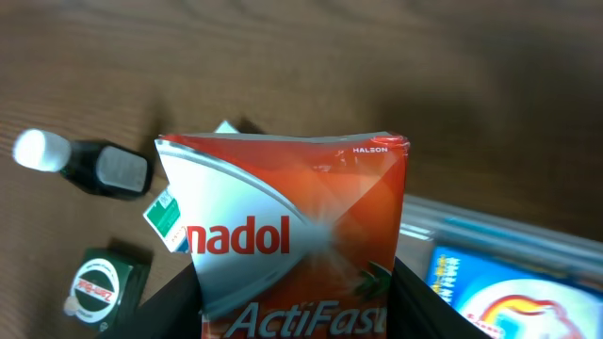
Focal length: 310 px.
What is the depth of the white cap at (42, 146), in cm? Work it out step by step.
Actual size: about 2.8 cm
Opposite edges: (36, 168), (47, 132)
Size in the image = sqrt((47 - 36)^2 + (168 - 132)^2) = 38 px
Depth = focal length * actual size / size in the image = 310 * 2.8 / 38 = 22.8 cm
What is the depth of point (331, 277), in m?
0.075
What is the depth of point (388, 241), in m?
0.076
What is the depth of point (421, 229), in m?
0.238
